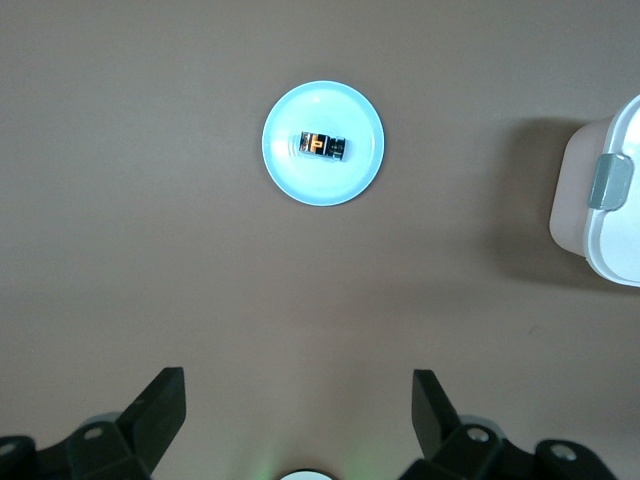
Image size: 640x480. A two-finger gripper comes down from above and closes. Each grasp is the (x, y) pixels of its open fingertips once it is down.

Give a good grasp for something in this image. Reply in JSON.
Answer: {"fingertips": [[320, 164], [326, 130]]}

